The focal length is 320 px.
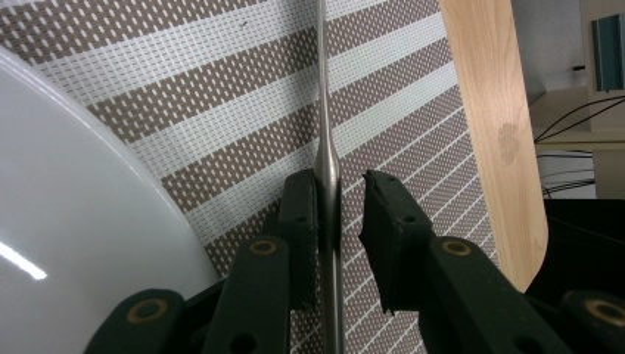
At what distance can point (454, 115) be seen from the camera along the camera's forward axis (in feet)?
0.51

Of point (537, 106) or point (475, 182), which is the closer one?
point (475, 182)

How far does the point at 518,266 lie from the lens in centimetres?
20.6

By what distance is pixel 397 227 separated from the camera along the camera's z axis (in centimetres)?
6.9

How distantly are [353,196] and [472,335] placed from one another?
76mm

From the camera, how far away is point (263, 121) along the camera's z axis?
9.9 cm

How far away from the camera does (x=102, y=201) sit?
6.4 centimetres

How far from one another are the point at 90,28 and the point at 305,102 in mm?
60

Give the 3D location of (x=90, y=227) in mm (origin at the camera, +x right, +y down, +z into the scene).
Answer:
(-45, 11, 65)

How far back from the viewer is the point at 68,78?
0.236ft

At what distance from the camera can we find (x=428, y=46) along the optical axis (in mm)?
141

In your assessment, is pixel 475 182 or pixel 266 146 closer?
pixel 266 146

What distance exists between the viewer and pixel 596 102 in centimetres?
99.2

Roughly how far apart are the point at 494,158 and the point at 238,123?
0.15 m

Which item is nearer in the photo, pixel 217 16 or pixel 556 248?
pixel 217 16

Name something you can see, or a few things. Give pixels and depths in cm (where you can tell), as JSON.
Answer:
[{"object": "thin metal utensil handle", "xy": [322, 111]}, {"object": "striped placemat", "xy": [221, 95], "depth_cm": 9.1}, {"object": "white plate", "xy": [74, 192], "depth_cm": 6.3}]

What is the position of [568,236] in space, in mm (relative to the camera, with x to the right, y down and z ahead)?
(732, 171, 905)

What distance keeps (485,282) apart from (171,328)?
0.05 meters
